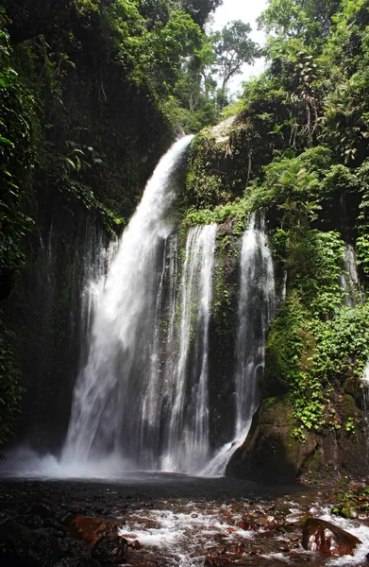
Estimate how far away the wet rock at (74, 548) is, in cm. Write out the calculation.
Endpoints: (59, 547), (90, 548)
Actual span ≈ 31.7 cm
Apparent span = √((90 - 59)² + (548 - 547)²) = 31 px
Focal length ≈ 380 px
Distance = focal length × actual span / apparent span = 380 × 31.7 / 31 = 388.6 cm
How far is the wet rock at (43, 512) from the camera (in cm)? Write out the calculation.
Endpoints: (32, 504), (54, 517)
Actual span ≈ 33.3 cm
Apparent span = √((54 - 32)² + (517 - 504)²) = 26 px
Distance = focal length × actual span / apparent span = 380 × 33.3 / 26 = 486.7 cm
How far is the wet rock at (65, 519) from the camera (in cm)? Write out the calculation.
Endpoints: (71, 512), (61, 525)
Actual span ≈ 21.4 cm
Apparent span = √((71 - 61)² + (525 - 512)²) = 16 px
Distance = focal length × actual span / apparent span = 380 × 21.4 / 16 = 508.2 cm
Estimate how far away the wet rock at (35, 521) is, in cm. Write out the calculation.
Endpoints: (24, 521), (43, 521)
Actual span ≈ 22.9 cm
Apparent span = 43 - 24 = 19 px
Distance = focal length × actual span / apparent span = 380 × 22.9 / 19 = 458.0 cm
